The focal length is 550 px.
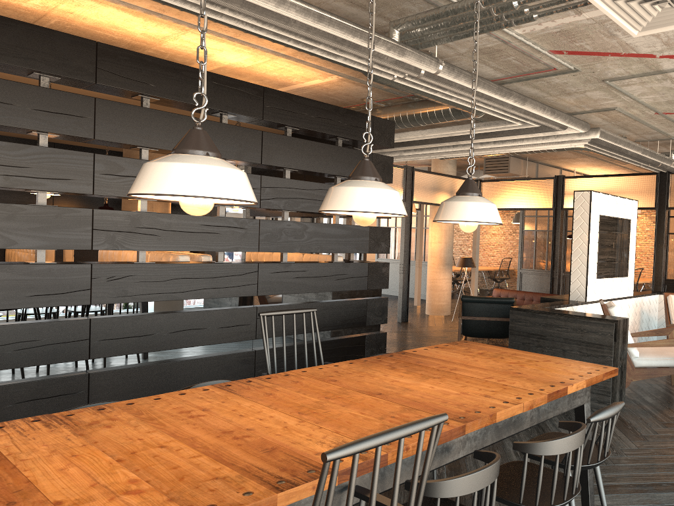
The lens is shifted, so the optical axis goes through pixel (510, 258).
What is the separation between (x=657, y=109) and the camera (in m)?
6.42

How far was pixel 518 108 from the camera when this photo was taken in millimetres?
5176

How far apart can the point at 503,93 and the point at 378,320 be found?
280 centimetres

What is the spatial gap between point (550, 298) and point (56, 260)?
6.16 meters

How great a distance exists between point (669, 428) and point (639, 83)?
10.7 ft

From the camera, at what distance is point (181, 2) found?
3.06 metres

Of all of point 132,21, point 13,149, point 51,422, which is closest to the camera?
point 51,422

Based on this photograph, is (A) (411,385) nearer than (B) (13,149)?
Yes

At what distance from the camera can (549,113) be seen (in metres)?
5.28

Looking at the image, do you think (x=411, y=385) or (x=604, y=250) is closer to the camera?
(x=411, y=385)

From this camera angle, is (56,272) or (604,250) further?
(604,250)

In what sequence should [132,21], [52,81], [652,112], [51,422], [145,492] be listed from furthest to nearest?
[652,112]
[132,21]
[52,81]
[51,422]
[145,492]

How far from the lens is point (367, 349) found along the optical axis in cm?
586

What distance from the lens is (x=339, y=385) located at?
247 centimetres

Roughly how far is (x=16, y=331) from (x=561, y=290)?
346 inches

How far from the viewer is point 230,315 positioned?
4.65m

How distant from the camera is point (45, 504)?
1.31m

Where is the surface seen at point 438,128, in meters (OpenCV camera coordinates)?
(-0.86, -1.53, 6.45)

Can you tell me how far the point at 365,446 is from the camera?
116 centimetres

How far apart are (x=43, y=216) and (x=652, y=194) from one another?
770 centimetres

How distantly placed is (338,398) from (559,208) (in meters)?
8.11

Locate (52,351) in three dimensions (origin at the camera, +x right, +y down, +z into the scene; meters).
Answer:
(-3.08, 0.63, 3.69)

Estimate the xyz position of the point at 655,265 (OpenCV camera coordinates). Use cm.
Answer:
(238, 11, 898)
